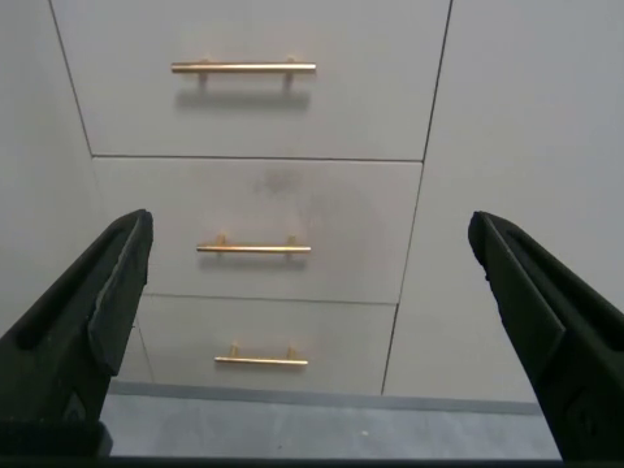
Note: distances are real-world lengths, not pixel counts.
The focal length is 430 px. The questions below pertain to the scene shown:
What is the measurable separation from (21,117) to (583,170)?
650 millimetres

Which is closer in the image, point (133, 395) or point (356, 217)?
point (356, 217)

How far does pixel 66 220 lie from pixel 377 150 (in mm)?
418

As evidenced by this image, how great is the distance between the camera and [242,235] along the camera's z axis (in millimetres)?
552

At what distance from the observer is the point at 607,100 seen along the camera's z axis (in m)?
0.451

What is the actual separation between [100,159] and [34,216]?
0.147m

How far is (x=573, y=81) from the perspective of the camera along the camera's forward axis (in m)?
0.440

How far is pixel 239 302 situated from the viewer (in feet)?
2.021

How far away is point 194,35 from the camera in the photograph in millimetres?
419

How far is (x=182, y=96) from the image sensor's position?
17.84 inches

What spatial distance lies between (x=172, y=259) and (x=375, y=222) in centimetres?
27.9

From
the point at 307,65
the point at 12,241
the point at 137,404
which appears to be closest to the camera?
the point at 307,65

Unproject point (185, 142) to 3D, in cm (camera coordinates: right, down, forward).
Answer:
(-14.8, -10.6, 48.2)

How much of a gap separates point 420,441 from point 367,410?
104 millimetres

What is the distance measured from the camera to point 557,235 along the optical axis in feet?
1.783

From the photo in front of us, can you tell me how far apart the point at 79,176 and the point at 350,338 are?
1.452ft

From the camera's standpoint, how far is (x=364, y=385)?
2.352 feet

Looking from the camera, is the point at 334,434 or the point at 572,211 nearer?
the point at 572,211

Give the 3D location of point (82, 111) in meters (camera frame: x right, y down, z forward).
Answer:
(-0.262, -0.140, 0.463)

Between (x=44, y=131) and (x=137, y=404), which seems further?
(x=137, y=404)

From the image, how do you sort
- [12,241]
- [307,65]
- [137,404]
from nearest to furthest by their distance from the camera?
[307,65] < [12,241] < [137,404]

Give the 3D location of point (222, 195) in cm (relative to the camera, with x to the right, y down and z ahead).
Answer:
(-11.1, -4.7, 51.9)

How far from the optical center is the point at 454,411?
2.658 feet
